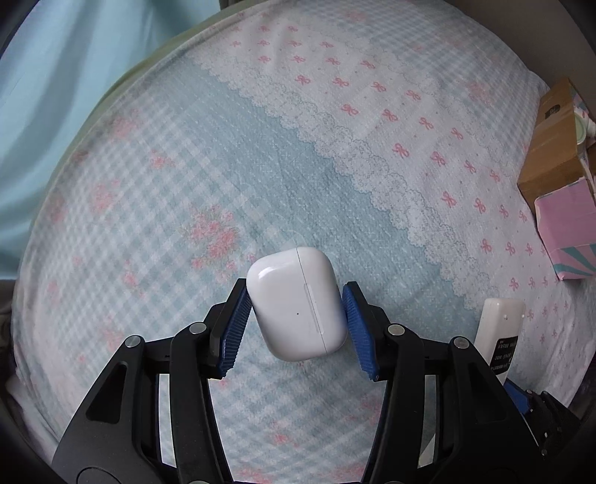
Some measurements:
Can you estimate how far the point at <138, 294> is from the point at <261, 129> (m)? Format: JSON
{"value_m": 0.188}
Depth estimate for the point at <425, 94>, please. I need it in m. Format: JSON
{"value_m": 0.188}
is the camera less than 0.4 m away from the point at <261, 129>
Format: JSON
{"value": true}
depth of the point at <304, 325>
I need it in m. Format: JSON
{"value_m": 0.093}
